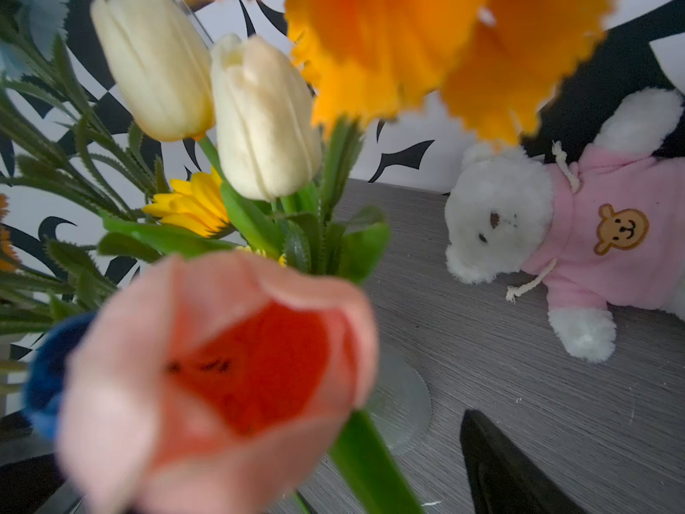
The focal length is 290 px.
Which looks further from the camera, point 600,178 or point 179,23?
point 600,178

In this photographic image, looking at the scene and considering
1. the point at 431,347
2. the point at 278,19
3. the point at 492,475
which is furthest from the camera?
the point at 278,19

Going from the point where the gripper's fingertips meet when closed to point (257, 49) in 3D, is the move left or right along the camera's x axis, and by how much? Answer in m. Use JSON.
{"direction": "left", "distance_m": 0.029}

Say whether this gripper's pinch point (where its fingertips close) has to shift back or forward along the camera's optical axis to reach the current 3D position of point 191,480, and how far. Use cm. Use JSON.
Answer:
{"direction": "back", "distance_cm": 6.5}

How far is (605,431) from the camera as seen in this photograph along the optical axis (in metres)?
0.23

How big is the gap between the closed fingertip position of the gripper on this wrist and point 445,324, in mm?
268

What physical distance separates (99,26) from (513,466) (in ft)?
0.53

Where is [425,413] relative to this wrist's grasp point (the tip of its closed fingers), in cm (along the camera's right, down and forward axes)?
(8.1, 9.7, 19.3)

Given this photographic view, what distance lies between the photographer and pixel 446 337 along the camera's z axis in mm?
326

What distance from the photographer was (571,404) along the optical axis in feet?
0.81

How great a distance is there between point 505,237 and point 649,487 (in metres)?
0.20

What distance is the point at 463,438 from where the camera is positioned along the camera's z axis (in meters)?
0.09

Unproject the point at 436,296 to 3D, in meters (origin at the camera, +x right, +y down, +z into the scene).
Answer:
(0.119, 0.046, 0.356)

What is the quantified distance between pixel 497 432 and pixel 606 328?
24.3 centimetres

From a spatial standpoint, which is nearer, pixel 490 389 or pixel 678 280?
pixel 678 280

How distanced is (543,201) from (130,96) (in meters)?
0.29

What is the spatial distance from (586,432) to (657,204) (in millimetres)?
183

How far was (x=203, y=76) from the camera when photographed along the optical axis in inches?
3.90

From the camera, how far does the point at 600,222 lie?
0.23 meters

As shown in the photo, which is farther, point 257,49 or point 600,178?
point 600,178

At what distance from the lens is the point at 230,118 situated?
0.09 meters

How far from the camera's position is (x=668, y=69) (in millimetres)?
214

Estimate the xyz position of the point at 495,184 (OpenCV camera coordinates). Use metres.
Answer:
(0.153, -0.067, 0.280)

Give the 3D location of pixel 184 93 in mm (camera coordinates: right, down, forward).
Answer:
(-52, -51, 99)

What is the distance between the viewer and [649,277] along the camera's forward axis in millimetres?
216

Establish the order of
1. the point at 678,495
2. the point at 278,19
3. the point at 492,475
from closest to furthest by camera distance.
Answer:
the point at 492,475, the point at 678,495, the point at 278,19

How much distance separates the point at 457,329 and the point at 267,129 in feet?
1.00
